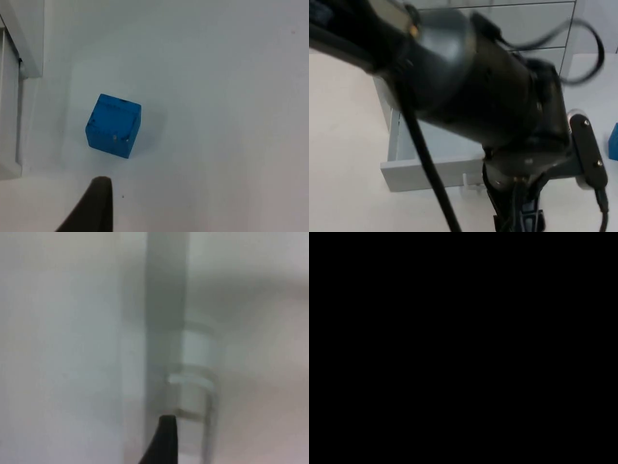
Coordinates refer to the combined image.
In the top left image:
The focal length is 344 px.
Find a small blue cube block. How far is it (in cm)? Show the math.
Position in the image: (113, 125)
Edge pixels: (104, 152), (121, 99)
Apparent size = √((121 - 104)² + (152 - 99)²) = 56 px
Real size ≈ 6.7 cm
Depth = focal length · real size / apparent size = 344 · 6.7 / 56 = 41.2 cm
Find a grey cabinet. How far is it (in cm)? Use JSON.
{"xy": [15, 13], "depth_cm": 36.7}
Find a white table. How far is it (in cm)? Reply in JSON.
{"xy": [218, 75], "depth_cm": 47.0}
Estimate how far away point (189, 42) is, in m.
0.502
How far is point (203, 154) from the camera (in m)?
0.410
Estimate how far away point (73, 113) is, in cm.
44.3
